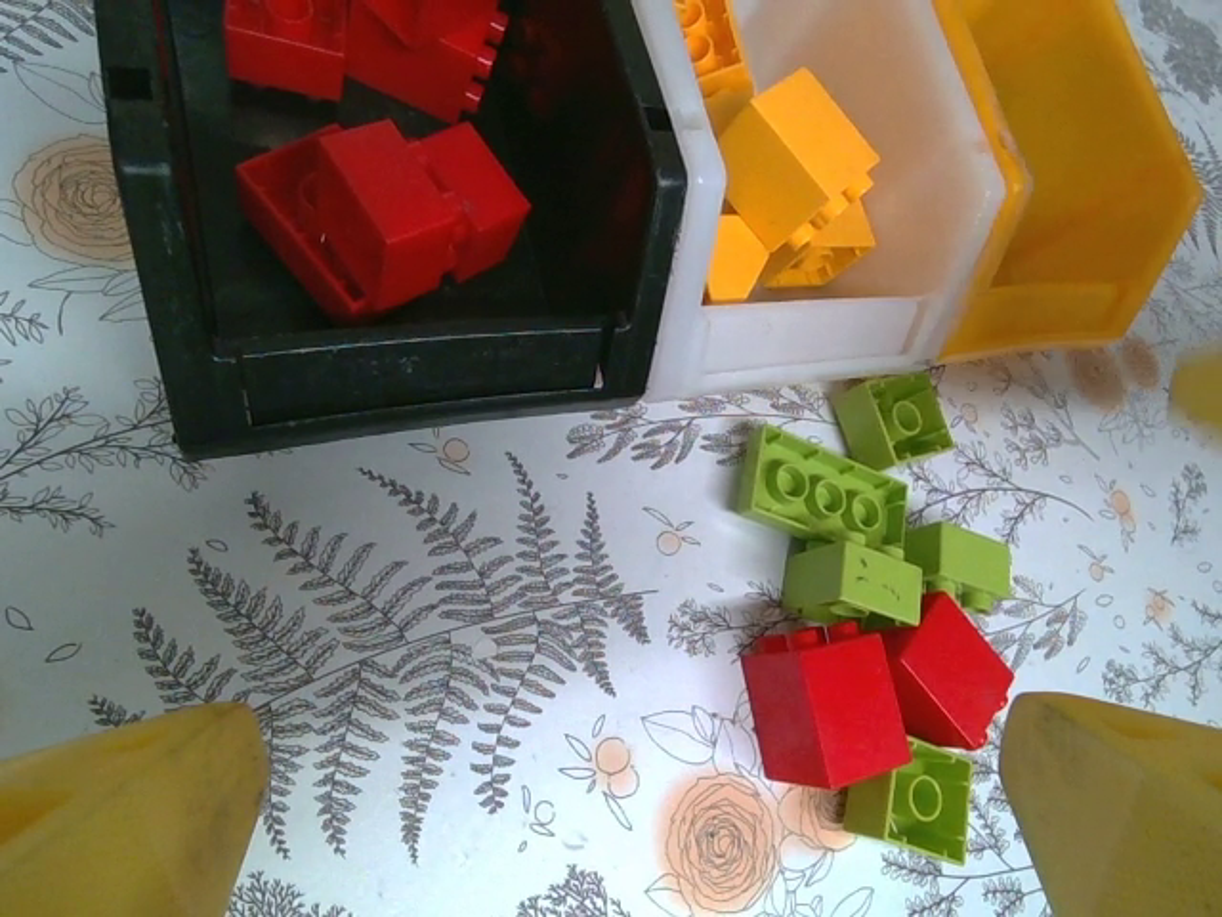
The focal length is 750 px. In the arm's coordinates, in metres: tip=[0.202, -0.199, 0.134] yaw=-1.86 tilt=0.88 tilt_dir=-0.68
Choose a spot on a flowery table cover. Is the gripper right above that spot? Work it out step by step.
Flowery table cover: at (482, 625)
Spot straight below the gripper: (438, 729)
Gap right in the image ≈ 0.011 m
Gap up in the image ≈ 0.027 m
Image right, in the arm's axes = (cos(yaw), sin(yaw)) = (cos(-1.86), sin(-1.86)) = (-0.285, -0.958)
Image up, in the arm's axes = (-sin(yaw), cos(yaw)) = (0.958, -0.285)
Move = gap right · image right + gap up · image up = 0.011 · (-0.285, -0.958) + 0.027 · (0.958, -0.285) = (0.023, -0.018) m
Target = tip + move = (0.202, -0.199) + (0.023, -0.018) = (0.225, -0.217) m
Length of the move = √(0.023² + (-0.018)²) = 0.029 m
Lined up (within 0.02 m)? 0.029 ≥ 0.02, so no
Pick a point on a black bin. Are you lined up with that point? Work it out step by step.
Black bin: at (548, 333)
Spot straight below the gripper: (438, 729)
Gap right in the image ≈ 0.012 m
Gap up in the image ≈ 0.096 m
Image right, in the arm's axes = (cos(yaw), sin(yaw)) = (cos(-1.86), sin(-1.86)) = (-0.285, -0.958)
Image up, in the arm's axes = (-sin(yaw), cos(yaw)) = (0.958, -0.285)
Move = gap right · image right + gap up · image up = 0.012 · (-0.285, -0.958) + 0.096 · (0.958, -0.285) = (0.089, -0.039) m
Target = tip + move = (0.202, -0.199) + (0.089, -0.039) = (0.291, -0.238) m
Length of the move = √(0.089² + (-0.039)²) = 0.097 m
Lined up (within 0.02 m)? 0.097 ≥ 0.02, so no
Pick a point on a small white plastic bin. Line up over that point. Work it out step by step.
Small white plastic bin: at (884, 316)
Spot straight below the gripper: (438, 729)
Gap right in the image ≈ 0.130 m
Gap up in the image ≈ 0.130 m
Image right, in the arm's axes = (cos(yaw), sin(yaw)) = (cos(-1.86), sin(-1.86)) = (-0.285, -0.958)
Image up, in the arm's axes = (-sin(yaw), cos(yaw)) = (0.958, -0.285)
Move = gap right · image right + gap up · image up = 0.130 · (-0.285, -0.958) + 0.130 · (0.958, -0.285) = (0.087, -0.162) m
Target = tip + move = (0.202, -0.199) + (0.087, -0.162) = (0.289, -0.361) m
Length of the move = √(0.087² + (-0.162)²) = 0.184 m
Lined up already (within 0.02 m)? 0.184 ≥ 0.02, so no
